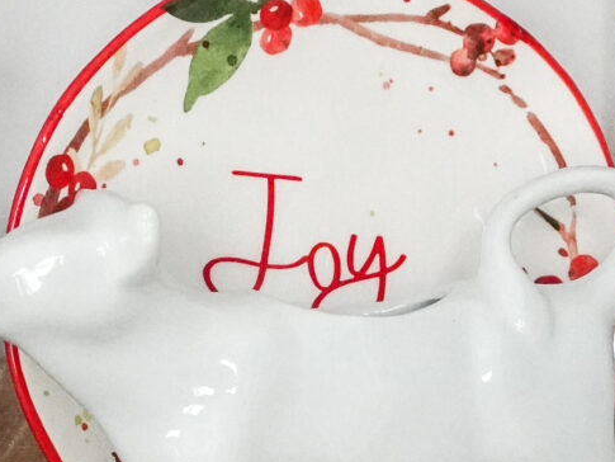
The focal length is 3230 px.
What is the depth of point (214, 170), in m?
0.75
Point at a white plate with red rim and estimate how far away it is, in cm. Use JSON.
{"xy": [310, 174], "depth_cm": 76.0}
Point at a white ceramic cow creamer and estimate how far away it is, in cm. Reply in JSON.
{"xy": [335, 376], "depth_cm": 69.6}
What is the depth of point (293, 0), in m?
0.76
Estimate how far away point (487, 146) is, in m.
0.77
